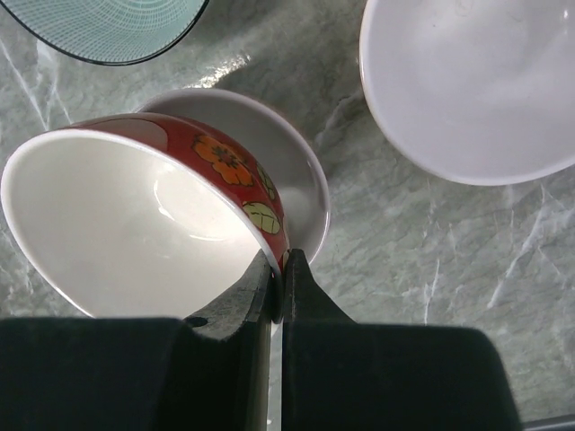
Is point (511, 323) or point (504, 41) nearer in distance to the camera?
point (504, 41)

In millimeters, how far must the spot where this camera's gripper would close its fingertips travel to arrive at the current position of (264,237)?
38

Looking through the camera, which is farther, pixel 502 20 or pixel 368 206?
pixel 368 206

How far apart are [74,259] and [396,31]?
189mm

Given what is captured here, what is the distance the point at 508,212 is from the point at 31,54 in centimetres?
31.4

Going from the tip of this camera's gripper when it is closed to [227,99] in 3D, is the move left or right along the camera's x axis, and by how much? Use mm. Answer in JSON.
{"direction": "left", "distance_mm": 27}

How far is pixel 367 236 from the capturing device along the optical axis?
24.2 centimetres

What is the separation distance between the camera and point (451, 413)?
1.15 inches

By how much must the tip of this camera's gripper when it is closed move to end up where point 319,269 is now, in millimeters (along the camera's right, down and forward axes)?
(24, 23, 111)

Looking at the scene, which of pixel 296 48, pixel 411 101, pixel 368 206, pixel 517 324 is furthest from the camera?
pixel 517 324

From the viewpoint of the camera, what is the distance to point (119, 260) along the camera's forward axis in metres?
0.167

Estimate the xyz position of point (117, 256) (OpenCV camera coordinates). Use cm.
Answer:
(-8.4, 2.0, 16.7)

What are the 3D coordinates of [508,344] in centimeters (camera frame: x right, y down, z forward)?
(16.5, 10.0, 26.9)

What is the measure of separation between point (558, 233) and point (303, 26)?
7.97 inches

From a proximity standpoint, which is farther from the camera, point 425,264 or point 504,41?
point 425,264

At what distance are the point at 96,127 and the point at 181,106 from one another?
71mm

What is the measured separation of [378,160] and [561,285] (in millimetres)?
157

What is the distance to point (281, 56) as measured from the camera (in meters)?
0.197

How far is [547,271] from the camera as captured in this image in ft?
0.774

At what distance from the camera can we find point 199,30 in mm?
197

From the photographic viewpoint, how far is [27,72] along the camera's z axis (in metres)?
0.222

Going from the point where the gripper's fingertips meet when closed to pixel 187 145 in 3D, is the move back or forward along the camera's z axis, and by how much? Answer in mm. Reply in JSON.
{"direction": "back", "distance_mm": 38}

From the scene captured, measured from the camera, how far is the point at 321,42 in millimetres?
192

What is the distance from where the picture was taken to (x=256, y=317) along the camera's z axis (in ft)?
0.258

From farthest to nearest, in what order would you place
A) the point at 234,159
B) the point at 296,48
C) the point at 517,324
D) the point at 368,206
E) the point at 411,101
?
the point at 517,324 > the point at 368,206 > the point at 296,48 > the point at 411,101 > the point at 234,159

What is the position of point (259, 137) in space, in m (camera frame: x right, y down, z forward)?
(-0.019, -0.040, 0.187)

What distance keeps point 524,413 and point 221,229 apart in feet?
1.016
